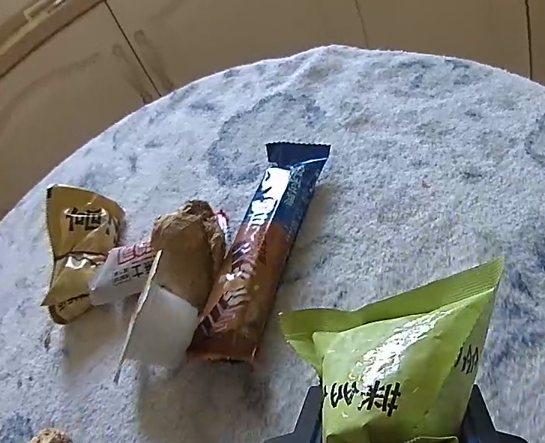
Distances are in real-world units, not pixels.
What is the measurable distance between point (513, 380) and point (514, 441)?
1.75 inches

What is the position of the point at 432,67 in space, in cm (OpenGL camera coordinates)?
(8.5, 8.9, -24.0)

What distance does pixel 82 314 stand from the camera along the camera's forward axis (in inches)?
8.82

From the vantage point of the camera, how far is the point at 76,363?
0.665ft

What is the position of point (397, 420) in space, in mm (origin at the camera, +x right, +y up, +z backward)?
(24, -40, -85)

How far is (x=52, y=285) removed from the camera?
0.716ft

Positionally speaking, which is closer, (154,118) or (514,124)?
(514,124)

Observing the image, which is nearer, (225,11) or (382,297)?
(382,297)

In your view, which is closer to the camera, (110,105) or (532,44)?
(110,105)

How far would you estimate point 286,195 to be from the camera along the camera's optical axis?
0.194 m

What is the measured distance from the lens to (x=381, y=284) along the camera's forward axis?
15.8 centimetres

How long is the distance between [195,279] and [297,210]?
0.169 feet

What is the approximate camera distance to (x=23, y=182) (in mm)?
849

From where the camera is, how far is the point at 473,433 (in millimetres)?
82

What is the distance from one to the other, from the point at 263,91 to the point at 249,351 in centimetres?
18.6

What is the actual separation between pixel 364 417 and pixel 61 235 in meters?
0.200

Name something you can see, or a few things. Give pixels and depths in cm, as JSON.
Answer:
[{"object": "green snack bag", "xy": [400, 343], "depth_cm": 9.6}]

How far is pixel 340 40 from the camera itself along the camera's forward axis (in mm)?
867
